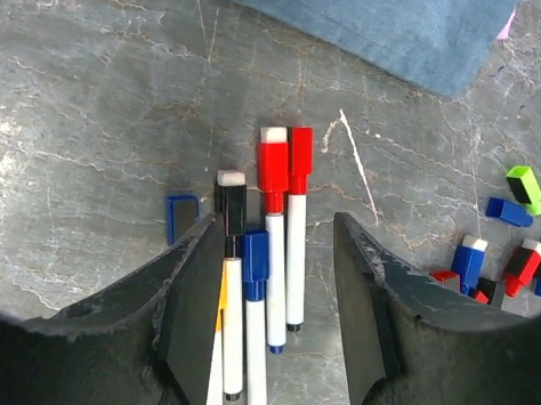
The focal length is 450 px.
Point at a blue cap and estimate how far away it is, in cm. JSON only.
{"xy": [256, 241], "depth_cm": 21.1}
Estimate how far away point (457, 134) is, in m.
0.274
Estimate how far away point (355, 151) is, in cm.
24.4
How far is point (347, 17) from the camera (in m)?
0.202
